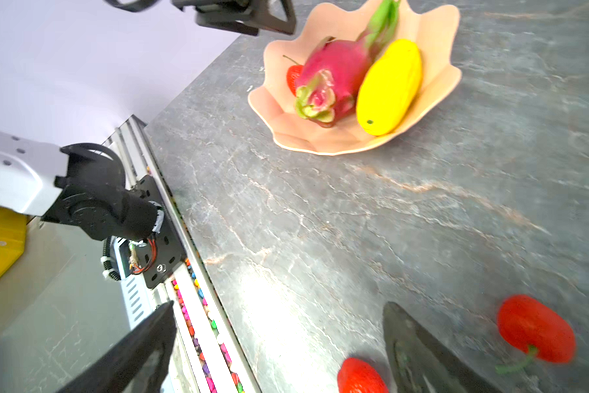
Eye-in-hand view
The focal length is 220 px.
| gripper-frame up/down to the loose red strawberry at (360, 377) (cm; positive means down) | 12.5 |
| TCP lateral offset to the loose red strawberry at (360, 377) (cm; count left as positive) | -7.0 |
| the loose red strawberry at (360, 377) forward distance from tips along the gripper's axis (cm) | 3.5 |
